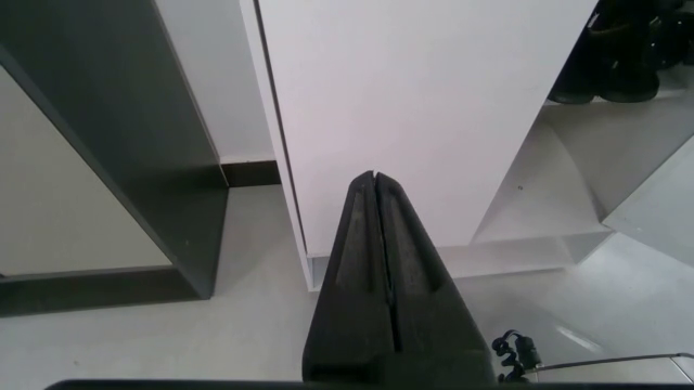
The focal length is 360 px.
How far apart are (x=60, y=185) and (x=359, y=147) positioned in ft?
0.971

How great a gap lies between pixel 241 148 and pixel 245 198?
0.362 feet

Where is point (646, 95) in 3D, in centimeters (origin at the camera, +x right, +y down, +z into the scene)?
(32.3, -11.1, 37.8)

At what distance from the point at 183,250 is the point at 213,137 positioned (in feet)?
0.778

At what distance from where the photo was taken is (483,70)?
0.280 m

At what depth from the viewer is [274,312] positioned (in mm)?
582

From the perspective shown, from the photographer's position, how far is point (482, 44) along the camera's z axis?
0.262 metres

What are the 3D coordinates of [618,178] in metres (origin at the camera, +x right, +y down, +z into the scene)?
(0.378, -0.029, 0.488)

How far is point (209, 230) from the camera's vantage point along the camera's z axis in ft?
1.995

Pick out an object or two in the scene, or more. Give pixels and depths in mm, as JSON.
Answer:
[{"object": "pale floor", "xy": [240, 324], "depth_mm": 569}]

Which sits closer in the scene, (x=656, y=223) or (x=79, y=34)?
(x=79, y=34)

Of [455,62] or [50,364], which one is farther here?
[50,364]

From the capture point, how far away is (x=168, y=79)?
49.2 cm

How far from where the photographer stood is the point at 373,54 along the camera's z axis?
10.32 inches

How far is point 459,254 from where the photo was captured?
605mm

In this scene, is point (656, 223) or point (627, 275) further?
point (627, 275)

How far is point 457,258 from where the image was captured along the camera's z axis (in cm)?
60.4

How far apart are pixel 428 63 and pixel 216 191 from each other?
50.6 cm
